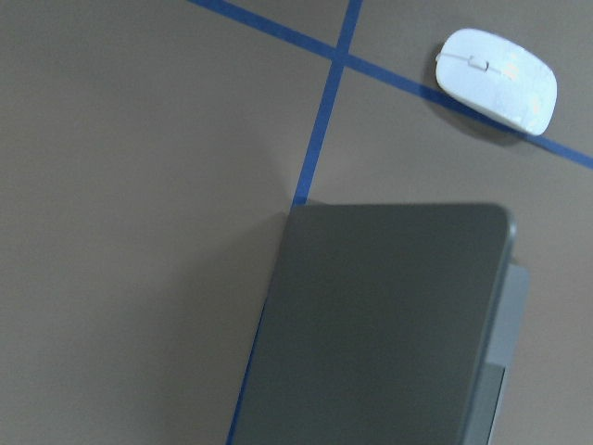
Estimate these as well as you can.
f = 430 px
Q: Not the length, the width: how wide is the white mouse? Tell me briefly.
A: I'd say 5.9 centimetres.
